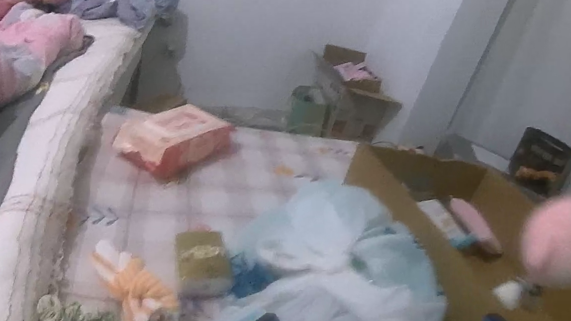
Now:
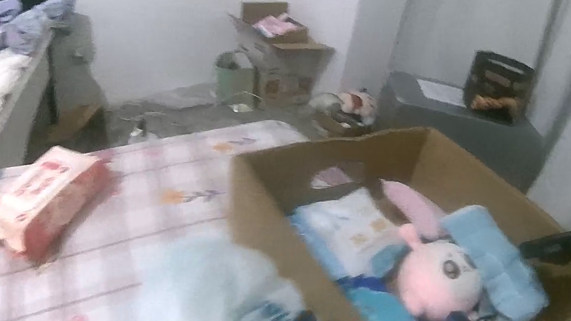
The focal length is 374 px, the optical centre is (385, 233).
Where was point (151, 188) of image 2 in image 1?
[266, 160]
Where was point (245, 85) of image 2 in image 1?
[317, 119]
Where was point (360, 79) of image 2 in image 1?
[419, 137]
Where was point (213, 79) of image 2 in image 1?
[287, 107]
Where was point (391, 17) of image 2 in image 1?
[456, 85]
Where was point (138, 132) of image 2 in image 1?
hidden
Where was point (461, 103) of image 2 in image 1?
[506, 171]
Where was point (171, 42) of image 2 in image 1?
[256, 63]
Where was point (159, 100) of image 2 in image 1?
[233, 113]
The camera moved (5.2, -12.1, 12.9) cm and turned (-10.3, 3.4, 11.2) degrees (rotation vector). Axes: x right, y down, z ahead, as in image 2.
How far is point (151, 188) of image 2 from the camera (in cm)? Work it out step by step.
In image 1: (266, 160)
Lens distortion: too large to triangulate
Depth ≈ 43.3 cm
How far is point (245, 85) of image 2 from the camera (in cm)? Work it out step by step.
In image 1: (317, 119)
Lens distortion: too large to triangulate
Depth ≈ 156.9 cm
